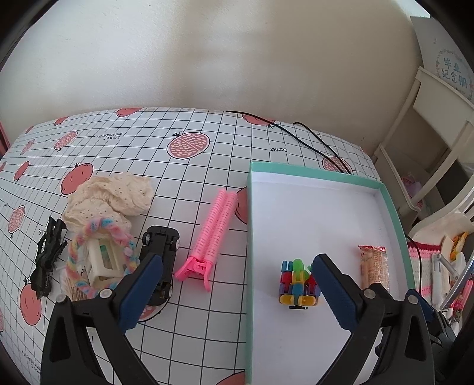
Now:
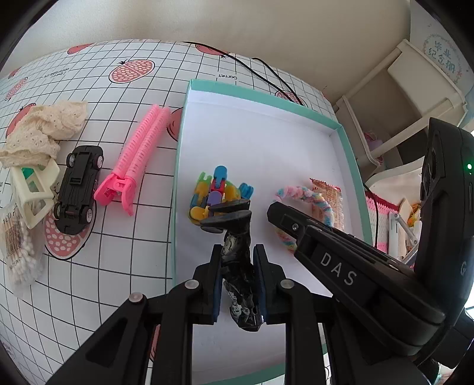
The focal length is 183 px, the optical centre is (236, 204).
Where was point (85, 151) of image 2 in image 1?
[161, 233]
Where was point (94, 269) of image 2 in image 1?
[169, 333]
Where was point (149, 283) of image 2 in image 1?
[222, 347]
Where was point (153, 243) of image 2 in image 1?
[228, 314]
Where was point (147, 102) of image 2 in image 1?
[211, 181]
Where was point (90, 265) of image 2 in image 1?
[165, 329]
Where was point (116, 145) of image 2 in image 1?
[187, 225]
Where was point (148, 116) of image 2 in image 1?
[217, 201]
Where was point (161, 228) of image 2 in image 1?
[235, 302]
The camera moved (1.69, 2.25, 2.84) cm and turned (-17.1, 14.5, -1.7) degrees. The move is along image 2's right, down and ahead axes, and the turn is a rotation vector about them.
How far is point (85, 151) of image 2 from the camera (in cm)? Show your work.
Same point in image 1: (161, 233)
Lens distortion: too large to triangulate
Estimated depth ≈ 10.4 cm
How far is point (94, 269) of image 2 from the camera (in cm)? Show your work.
Same point in image 1: (169, 333)
Lens distortion: too large to triangulate
Estimated depth ≈ 10.6 cm
